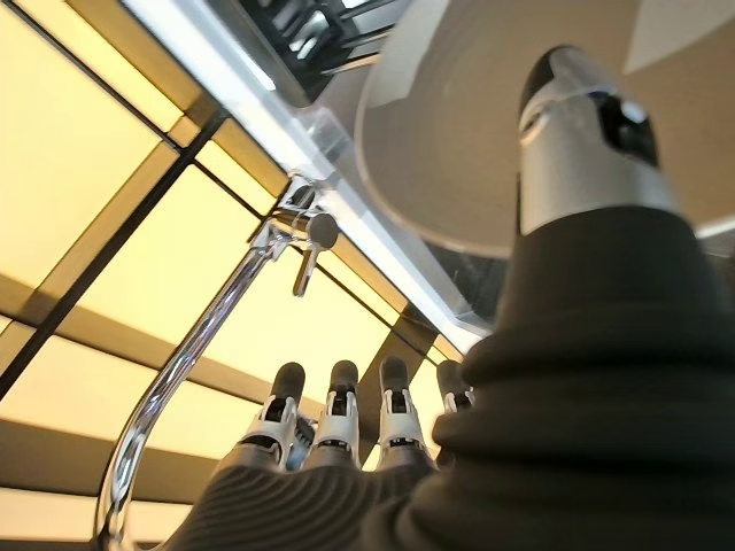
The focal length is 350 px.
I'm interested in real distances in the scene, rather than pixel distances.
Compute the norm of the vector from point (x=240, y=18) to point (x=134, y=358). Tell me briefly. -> Looks like 35.7 cm.
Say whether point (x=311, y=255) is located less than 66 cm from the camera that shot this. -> Yes
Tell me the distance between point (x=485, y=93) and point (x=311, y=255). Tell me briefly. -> Around 24.9 cm.
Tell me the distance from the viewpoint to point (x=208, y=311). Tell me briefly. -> 42.1 cm, roughly.
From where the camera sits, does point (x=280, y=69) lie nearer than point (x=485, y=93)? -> No
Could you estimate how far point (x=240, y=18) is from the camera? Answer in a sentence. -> I'd say 27.7 cm.
